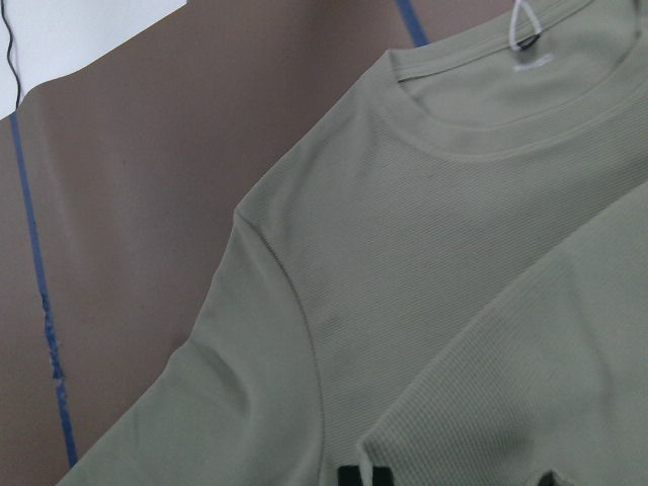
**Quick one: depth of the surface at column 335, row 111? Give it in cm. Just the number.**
36.0

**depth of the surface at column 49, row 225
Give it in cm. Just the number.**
44.8

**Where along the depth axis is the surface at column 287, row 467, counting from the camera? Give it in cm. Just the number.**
33.0

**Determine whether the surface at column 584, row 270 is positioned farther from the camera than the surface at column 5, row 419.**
No.

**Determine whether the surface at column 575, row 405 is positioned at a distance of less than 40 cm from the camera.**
Yes.

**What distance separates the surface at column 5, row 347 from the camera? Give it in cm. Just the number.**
44.5

